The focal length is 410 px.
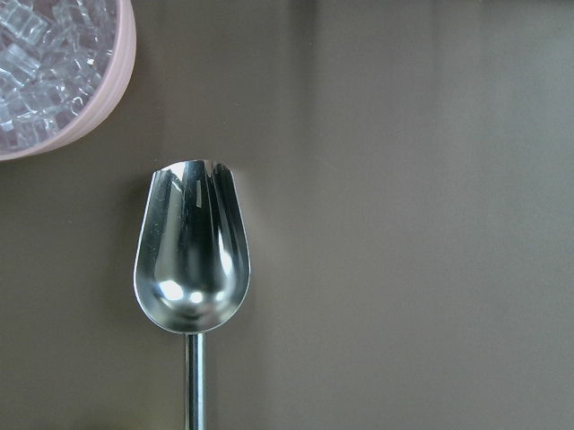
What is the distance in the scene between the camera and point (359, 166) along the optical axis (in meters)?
0.375

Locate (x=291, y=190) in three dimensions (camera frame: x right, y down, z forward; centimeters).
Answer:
(0.3, -2.1, 37.8)

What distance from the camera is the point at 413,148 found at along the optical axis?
1.219 ft

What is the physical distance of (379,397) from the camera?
384mm

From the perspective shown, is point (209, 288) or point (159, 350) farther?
point (159, 350)

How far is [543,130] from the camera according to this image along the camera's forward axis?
0.366 metres

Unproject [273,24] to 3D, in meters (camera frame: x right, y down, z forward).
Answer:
(-0.013, -0.170, 0.372)

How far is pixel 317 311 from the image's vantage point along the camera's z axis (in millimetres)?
383

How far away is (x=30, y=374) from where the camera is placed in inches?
15.61

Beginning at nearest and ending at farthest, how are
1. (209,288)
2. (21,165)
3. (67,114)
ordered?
(67,114) < (209,288) < (21,165)

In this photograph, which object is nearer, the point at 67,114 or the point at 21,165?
the point at 67,114

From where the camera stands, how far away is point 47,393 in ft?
1.302

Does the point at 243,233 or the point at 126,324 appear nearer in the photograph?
the point at 243,233

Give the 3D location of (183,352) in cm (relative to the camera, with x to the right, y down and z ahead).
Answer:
(-9.8, 13.1, 39.0)

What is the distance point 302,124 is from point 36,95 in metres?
0.216

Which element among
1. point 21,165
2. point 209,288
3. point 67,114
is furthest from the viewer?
point 21,165

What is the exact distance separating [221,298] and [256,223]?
2.91 inches

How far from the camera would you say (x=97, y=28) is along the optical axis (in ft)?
1.075

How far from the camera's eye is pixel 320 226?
0.379 meters

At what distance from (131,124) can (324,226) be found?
0.200 meters

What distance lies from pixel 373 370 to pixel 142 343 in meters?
0.218

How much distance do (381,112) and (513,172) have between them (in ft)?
0.422

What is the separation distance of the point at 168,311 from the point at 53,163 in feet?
0.586
